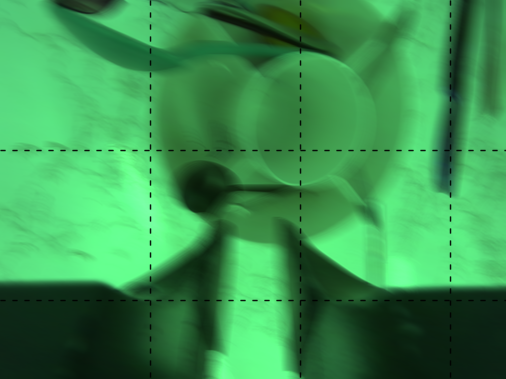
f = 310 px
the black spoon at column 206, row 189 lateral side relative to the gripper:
left
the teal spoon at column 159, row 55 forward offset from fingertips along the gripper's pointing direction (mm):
6
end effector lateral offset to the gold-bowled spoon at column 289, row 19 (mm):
right 22
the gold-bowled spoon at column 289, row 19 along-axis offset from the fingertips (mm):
127
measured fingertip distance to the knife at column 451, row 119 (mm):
253
